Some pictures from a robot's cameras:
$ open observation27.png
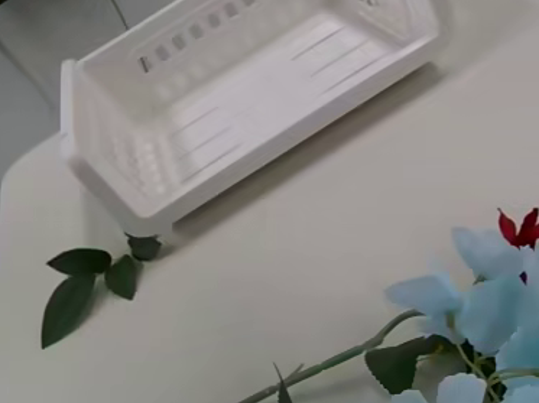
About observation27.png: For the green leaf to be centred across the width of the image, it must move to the right.
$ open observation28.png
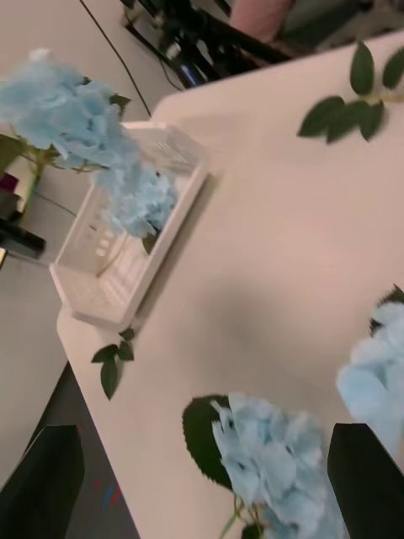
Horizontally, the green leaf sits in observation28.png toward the right.
